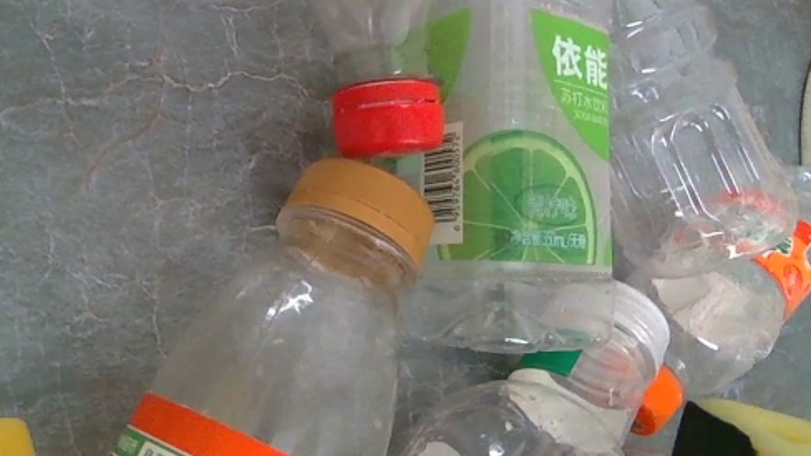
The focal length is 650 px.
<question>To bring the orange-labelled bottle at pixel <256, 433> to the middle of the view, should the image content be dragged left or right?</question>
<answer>right</answer>
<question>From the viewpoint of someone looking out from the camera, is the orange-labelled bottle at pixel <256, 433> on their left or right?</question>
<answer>left</answer>
